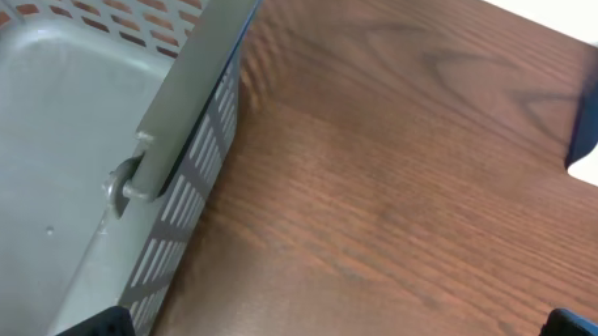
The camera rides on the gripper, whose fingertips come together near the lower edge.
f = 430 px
how far is the hand from the basket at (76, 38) at the finger tips
(Unit: centimeters)
About 43.5 centimetres straight-line.
